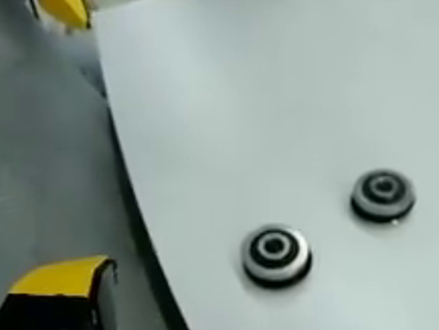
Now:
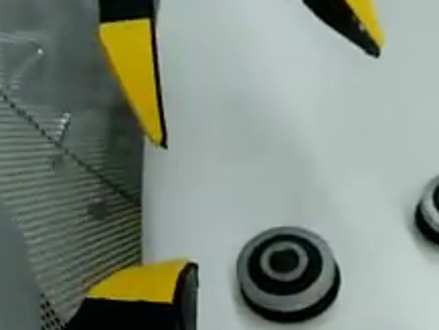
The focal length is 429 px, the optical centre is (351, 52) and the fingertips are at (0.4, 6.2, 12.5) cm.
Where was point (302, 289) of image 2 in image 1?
[288, 263]
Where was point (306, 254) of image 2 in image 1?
[287, 240]
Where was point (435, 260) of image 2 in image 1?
[371, 232]
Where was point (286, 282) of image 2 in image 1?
[277, 259]
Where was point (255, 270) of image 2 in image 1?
[255, 253]
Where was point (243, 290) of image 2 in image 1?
[247, 268]
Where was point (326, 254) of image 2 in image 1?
[300, 238]
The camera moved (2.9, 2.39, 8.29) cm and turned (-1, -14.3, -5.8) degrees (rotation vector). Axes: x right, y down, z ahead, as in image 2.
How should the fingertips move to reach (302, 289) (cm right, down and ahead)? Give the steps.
In image 1: (288, 263)
Lens distortion: noticeable, but triangulation still works here
Corrected for the turn = (288, 263) rotated by (1, 14.3, 5.8) degrees = (375, 250)
Shift in x = 375 - 302 = 73 px
Pixels from centre = 375 - 351 = 24 px
Depth = (focal length · move right - pixels from centre · move ahead) / shift = (429 · 2.9 - 24 · 8.29) / 73 = (1244.1 - 198.96) / 73 = 1045.14 / 73 = 14.3 cm
Right of the camera ≈ -1.8 cm
Down from the camera ≈ 8.9 cm
Offset = (right, down, depth) - fingertips = (-1.8, 8.9, 14.3) - (0.4, 6.2, 12.5) = (-2.2, 2.7, 1.8) cm
Between the fingers? no
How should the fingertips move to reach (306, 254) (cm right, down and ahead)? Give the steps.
In image 1: (287, 240)
Lens distortion: too large to triangulate
Estimated depth ≈ 16.5 cm
Right of the camera ≈ -1.9 cm
Down from the camera ≈ 8.4 cm
Offset = (right, down, depth) - fingertips = (-1.9, 8.4, 16.5) - (0.4, 6.2, 12.5) = (-2.3, 2.2, 4.0) cm
Between the fingers? no
